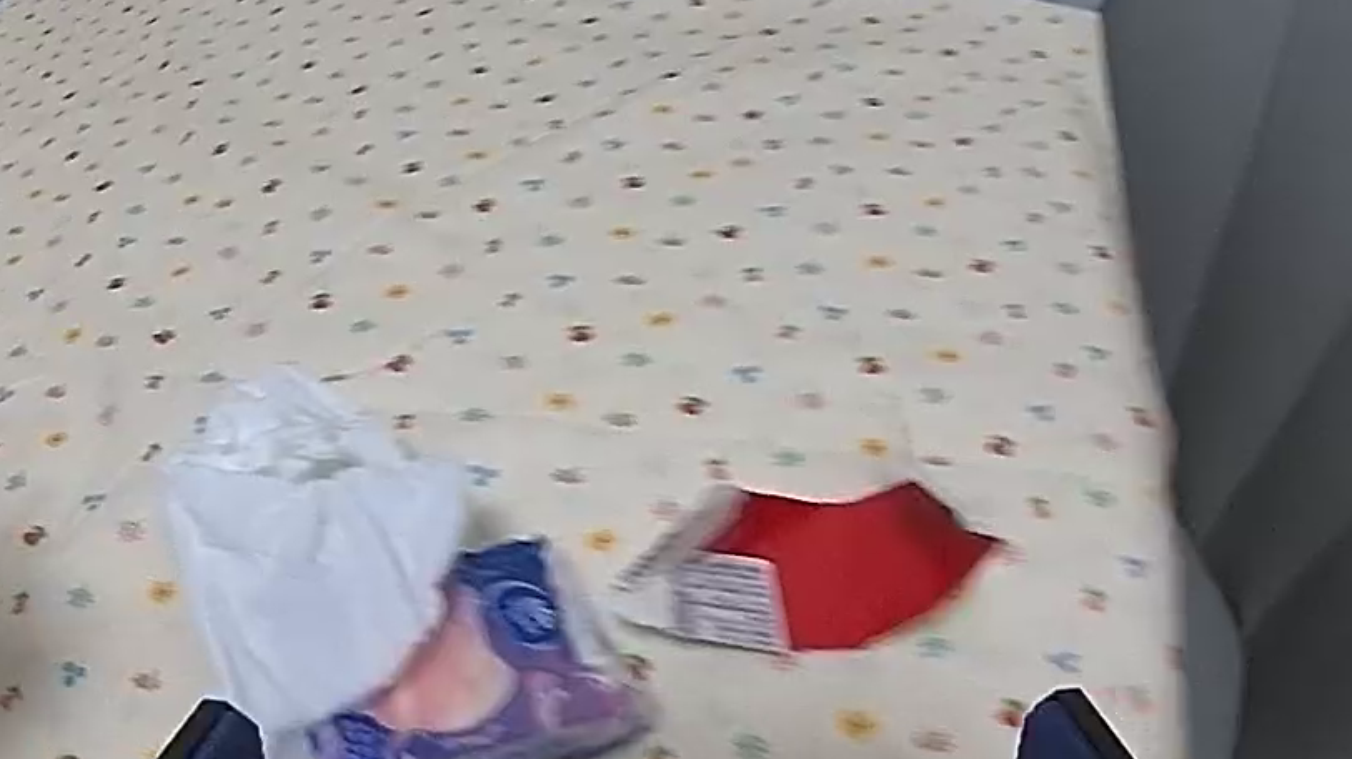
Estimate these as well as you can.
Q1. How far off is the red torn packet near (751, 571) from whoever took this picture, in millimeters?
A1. 251 mm or so.

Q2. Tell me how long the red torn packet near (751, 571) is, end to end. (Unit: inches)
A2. It comes to about 3.2 in.

